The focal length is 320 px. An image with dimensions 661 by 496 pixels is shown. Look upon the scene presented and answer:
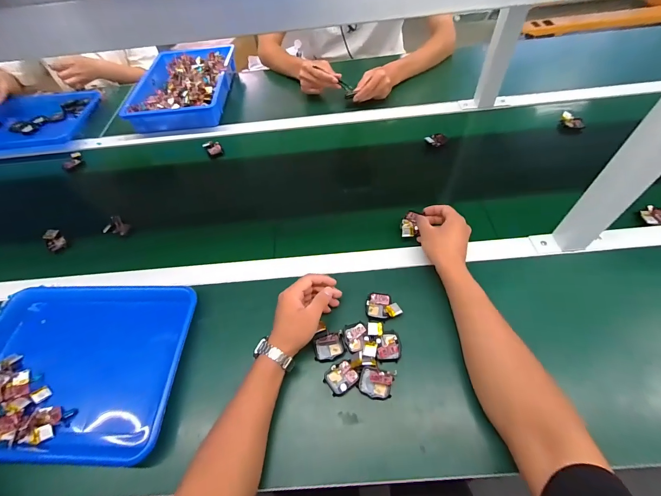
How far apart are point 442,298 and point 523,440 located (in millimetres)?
196

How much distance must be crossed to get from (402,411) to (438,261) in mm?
220

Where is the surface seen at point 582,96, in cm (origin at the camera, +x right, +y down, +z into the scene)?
(52.1, -31.4, 65.7)

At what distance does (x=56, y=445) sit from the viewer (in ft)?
1.433

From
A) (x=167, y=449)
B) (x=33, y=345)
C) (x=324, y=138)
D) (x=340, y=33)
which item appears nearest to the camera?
(x=167, y=449)

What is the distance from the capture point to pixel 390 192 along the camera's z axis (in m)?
1.256

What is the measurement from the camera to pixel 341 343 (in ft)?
1.568

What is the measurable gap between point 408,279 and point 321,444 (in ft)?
0.881

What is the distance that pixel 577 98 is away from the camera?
0.668 metres

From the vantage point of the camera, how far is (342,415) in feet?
1.404

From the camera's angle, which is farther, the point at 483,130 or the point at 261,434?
the point at 483,130

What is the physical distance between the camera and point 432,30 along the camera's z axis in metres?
0.899

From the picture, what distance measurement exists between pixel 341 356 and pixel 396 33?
1045 millimetres

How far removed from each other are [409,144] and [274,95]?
1.681 feet

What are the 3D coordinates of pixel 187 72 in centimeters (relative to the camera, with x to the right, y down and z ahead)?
(-38.8, -47.6, 86.4)

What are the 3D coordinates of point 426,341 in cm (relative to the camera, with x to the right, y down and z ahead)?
(13.9, 13.6, 46.3)

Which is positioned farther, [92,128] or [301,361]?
[92,128]

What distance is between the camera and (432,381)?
0.433 meters

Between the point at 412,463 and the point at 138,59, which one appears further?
the point at 138,59

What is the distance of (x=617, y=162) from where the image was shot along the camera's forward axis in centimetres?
42.3

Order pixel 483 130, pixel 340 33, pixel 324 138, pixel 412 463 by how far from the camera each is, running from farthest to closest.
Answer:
1. pixel 324 138
2. pixel 340 33
3. pixel 483 130
4. pixel 412 463

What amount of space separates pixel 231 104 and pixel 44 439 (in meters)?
0.828

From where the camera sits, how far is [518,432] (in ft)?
1.156
